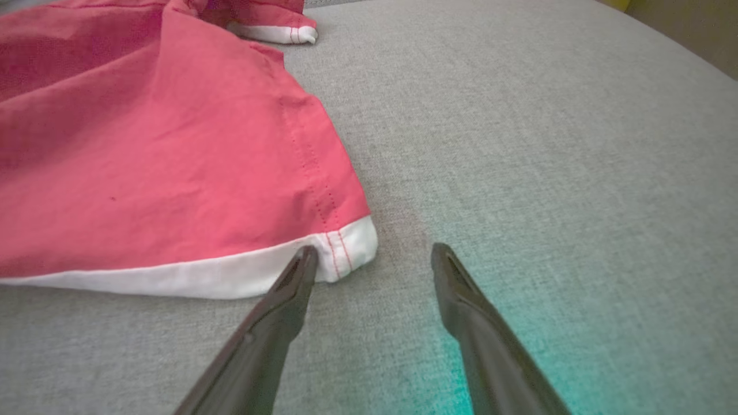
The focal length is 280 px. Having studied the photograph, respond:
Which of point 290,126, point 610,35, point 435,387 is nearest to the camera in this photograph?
point 435,387

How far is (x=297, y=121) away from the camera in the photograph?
12.2cm

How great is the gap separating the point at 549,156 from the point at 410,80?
0.292 ft

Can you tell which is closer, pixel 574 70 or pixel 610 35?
pixel 574 70

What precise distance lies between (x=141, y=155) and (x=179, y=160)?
0.022 meters

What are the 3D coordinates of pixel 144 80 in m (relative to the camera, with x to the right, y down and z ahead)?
(-0.122, -0.082, 0.150)

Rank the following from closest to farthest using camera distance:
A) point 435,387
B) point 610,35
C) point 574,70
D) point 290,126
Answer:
1. point 435,387
2. point 290,126
3. point 574,70
4. point 610,35

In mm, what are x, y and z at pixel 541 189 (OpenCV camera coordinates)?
(75, -18, 124)

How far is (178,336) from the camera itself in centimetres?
9.9

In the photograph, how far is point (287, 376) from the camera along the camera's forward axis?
0.092 metres

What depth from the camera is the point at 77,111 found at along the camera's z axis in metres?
0.135

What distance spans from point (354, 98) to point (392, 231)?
0.090m

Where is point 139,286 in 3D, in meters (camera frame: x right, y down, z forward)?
(-0.085, 0.021, 0.103)

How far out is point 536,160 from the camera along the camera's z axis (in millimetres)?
132

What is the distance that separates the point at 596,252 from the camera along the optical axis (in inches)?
4.28

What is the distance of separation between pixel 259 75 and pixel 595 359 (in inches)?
6.83

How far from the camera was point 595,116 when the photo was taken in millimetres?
149

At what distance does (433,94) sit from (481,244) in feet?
0.319

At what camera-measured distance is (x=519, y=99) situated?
0.157 meters

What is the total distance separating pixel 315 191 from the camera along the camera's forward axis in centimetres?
10.8

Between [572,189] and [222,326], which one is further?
[572,189]

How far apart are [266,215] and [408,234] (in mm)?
55

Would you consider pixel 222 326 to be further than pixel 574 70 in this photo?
No
